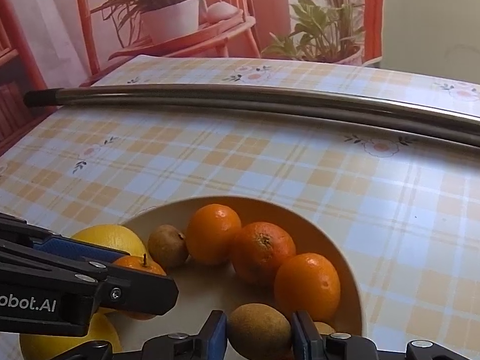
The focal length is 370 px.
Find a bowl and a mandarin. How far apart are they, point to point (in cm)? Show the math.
Bowl: at (206, 287), depth: about 23.8 cm
Mandarin: at (305, 283), depth: about 19.1 cm
Difference across the image: about 5.9 cm
Depth difference = 23.8 - 19.1 = 4.7 cm
Distance = sqrt(difference across the image^2 + depth difference^2) = sqrt(5.9^2 + 4.7^2) = 7.5 cm
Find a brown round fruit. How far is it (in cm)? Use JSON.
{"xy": [258, 332], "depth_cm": 13.5}
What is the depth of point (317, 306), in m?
0.19
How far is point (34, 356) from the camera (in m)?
0.16
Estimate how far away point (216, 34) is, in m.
0.81
